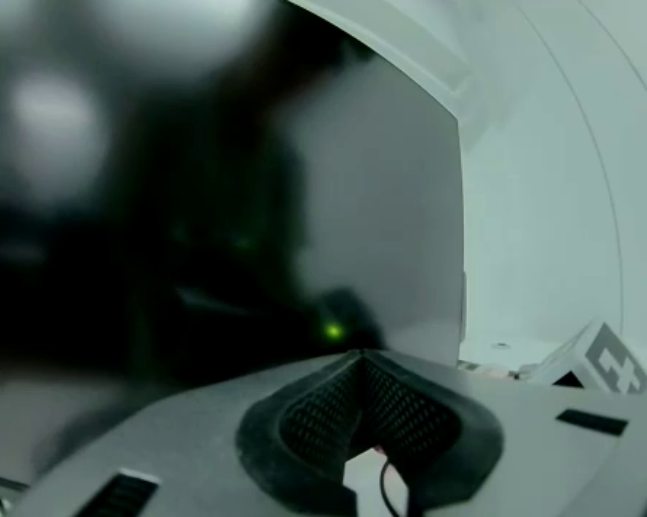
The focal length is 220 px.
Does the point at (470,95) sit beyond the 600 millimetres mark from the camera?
yes
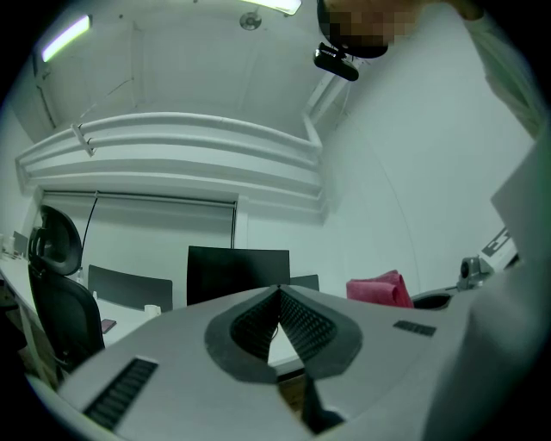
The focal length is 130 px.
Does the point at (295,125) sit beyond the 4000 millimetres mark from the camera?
no
